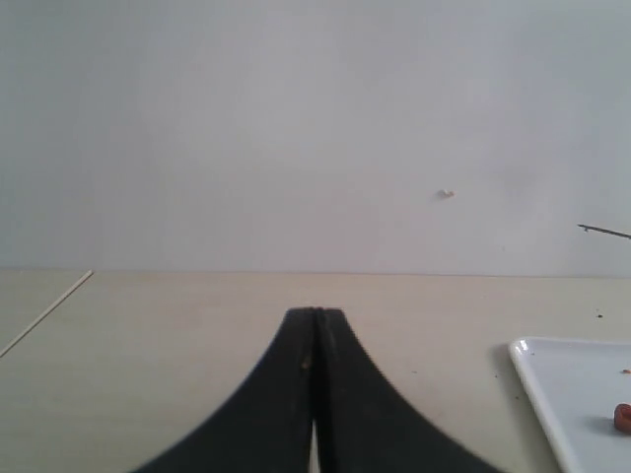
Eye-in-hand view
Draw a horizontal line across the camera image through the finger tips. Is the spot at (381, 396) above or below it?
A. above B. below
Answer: B
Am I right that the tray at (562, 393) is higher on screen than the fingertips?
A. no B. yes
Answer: A
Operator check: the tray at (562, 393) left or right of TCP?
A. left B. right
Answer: B
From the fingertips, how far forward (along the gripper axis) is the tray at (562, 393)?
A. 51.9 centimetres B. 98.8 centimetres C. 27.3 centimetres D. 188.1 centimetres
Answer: C
